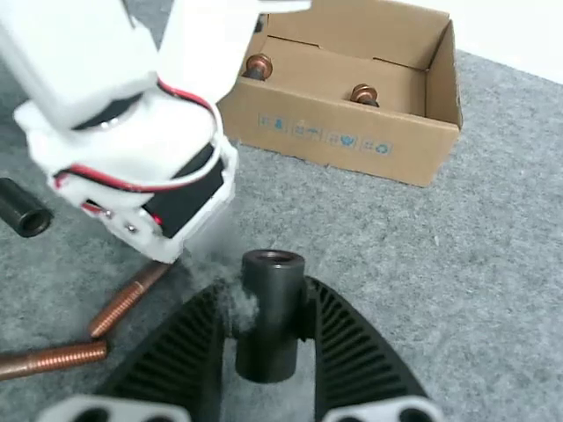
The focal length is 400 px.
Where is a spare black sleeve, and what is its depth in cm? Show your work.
Position in the image: (22, 212)
Edge pixels: (6, 222), (32, 193)
Apparent size = √((32 − 6)² + (222 − 193)²) = 39 px
Real size ≈ 1.9 cm
Depth = focal length × real size ÷ apparent size = 400 × 1.9 ÷ 39 = 19.5 cm
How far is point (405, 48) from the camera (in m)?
0.339
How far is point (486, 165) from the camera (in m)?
0.290
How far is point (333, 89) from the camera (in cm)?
32.0
